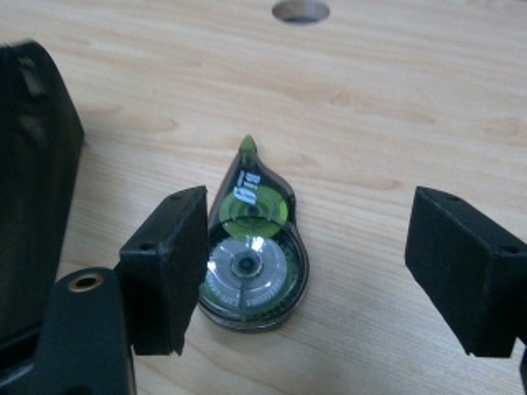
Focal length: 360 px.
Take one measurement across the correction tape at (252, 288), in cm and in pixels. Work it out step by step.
Actual span ≈ 7.7 cm
Opposite edges: (248, 332), (267, 168)
Span in the image = √((267 - 248)² + (332 - 168)²) = 165 px
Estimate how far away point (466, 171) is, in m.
0.193
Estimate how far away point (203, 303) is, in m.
0.145
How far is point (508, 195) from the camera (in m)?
0.183
